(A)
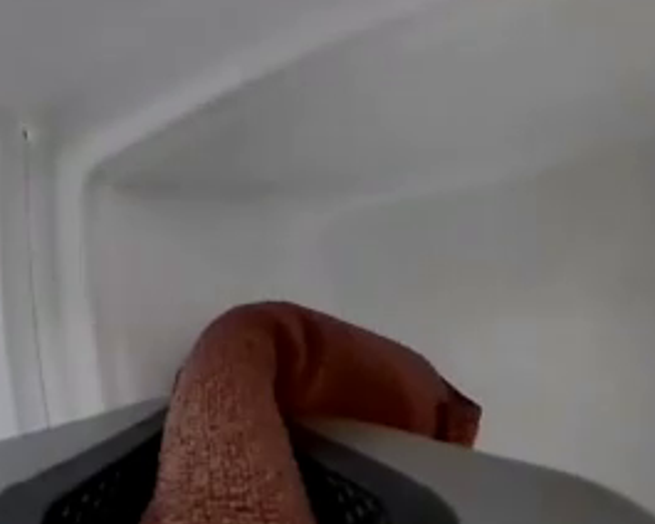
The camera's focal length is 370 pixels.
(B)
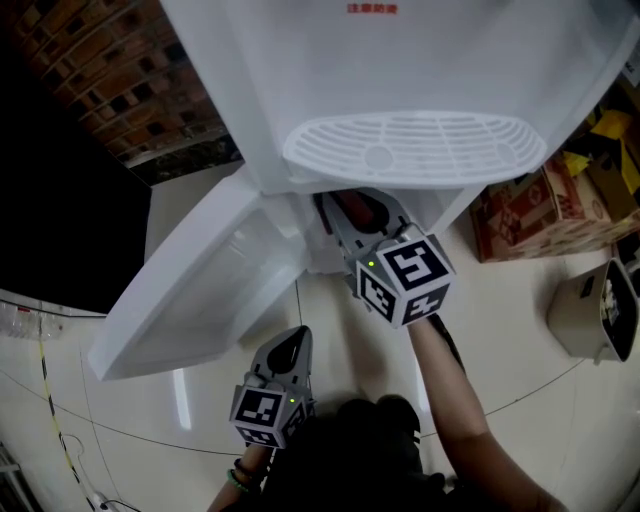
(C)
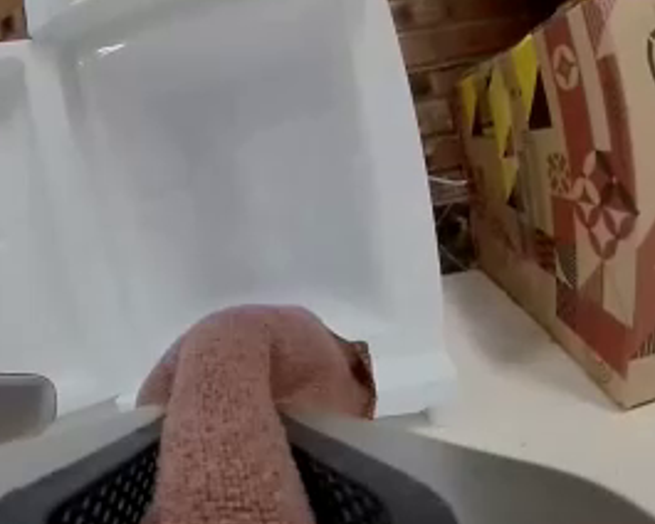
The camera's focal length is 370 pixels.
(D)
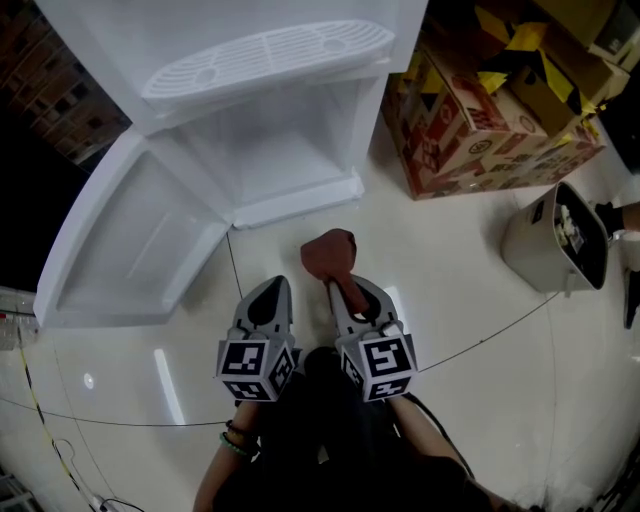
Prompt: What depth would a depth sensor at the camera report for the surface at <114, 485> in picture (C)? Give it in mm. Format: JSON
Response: {"estimate_mm": 63}

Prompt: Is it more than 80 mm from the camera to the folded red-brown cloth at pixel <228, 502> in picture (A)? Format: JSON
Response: {"estimate": false}

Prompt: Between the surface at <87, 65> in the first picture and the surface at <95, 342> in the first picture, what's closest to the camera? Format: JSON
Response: {"estimate": "surface at <87, 65> in the first picture"}

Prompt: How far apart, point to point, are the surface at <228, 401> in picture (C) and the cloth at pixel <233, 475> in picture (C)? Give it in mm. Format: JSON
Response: {"estimate_mm": 21}

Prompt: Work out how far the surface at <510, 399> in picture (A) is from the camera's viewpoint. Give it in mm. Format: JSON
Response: {"estimate_mm": 211}

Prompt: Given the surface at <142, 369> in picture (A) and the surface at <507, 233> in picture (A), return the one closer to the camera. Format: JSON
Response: {"estimate": "surface at <142, 369> in picture (A)"}

